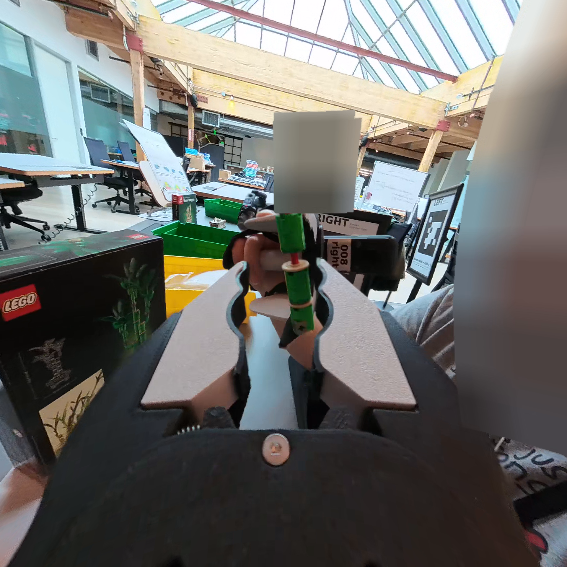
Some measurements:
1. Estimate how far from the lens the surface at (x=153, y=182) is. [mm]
1197 mm
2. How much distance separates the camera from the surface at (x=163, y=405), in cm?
6 cm
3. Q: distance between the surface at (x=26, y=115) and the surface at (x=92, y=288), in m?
6.60 m
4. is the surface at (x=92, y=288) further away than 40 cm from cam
No
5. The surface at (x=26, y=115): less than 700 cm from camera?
Yes
